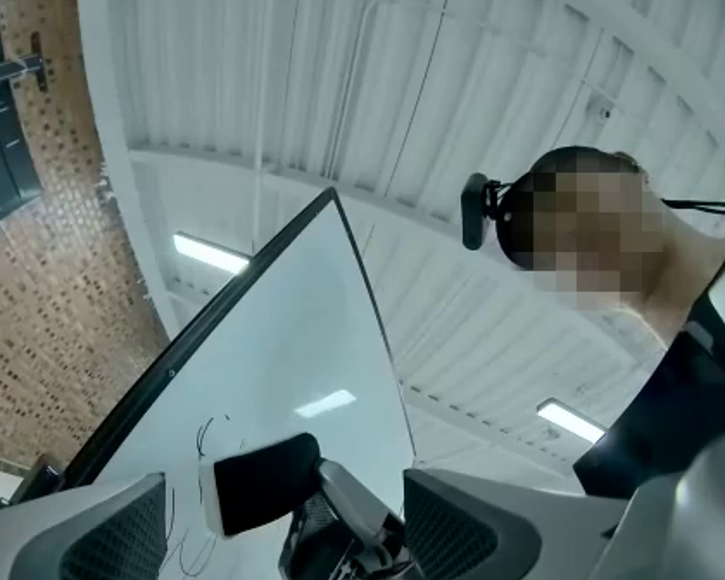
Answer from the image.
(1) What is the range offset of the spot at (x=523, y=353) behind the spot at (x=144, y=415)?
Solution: 1.98 m
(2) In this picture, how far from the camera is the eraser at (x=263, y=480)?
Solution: 0.13 m
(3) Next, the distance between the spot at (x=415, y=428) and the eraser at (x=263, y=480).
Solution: 3.52 m
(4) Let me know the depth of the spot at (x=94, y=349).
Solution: 1.64 m
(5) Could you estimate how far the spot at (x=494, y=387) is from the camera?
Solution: 2.44 m
